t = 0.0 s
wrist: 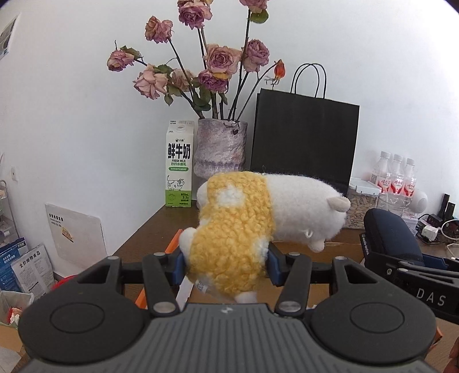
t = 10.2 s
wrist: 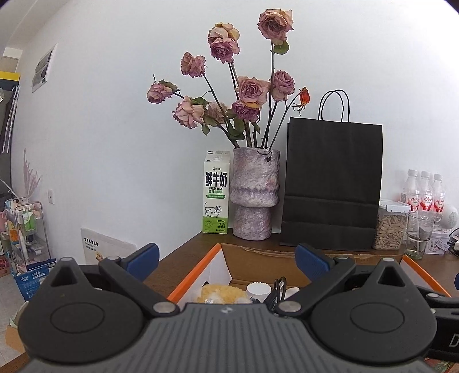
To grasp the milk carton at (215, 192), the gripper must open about 3 inches.
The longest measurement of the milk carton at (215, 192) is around 9 inches.
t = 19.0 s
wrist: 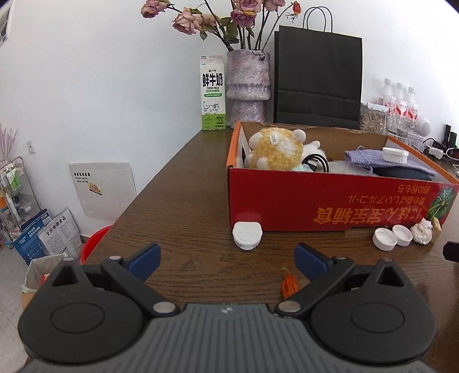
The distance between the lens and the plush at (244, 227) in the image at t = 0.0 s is 5 inches.
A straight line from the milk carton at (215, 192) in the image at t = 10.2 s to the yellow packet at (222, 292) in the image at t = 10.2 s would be 17 inches long.
